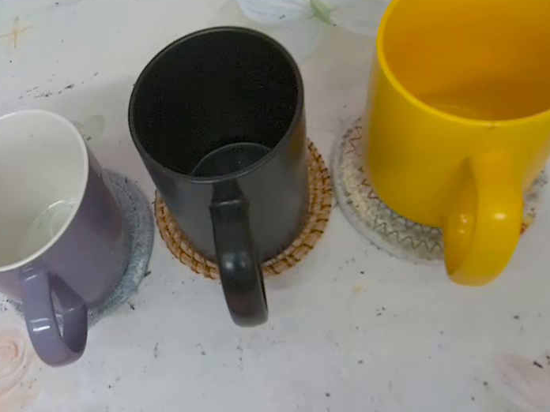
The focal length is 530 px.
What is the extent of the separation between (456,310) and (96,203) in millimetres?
188

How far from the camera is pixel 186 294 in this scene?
12.25 inches

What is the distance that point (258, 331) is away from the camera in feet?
0.98

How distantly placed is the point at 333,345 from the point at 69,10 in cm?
33.1

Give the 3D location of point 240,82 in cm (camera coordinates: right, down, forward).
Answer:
(-2.1, -6.1, 28.4)

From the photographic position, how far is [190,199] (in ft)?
0.80

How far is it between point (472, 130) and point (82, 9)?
333 mm

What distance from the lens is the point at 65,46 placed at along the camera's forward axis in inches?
16.03

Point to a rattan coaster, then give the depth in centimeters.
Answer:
(298, 248), 31.6 centimeters

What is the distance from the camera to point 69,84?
39.0cm

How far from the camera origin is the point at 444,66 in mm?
302

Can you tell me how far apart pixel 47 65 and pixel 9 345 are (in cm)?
21.5

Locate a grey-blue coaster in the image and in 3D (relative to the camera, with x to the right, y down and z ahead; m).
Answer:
[134, 236], at (-0.090, 0.018, 0.323)

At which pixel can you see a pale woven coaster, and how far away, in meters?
(375, 210), 0.320 meters

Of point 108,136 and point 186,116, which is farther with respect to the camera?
point 108,136

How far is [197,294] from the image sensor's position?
0.31 meters

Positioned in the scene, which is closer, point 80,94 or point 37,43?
point 80,94

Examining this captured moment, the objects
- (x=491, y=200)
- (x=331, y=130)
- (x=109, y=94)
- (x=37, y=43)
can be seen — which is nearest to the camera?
(x=491, y=200)

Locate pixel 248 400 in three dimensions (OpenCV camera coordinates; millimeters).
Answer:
(-17, 95, 284)

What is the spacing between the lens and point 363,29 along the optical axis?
38.6cm
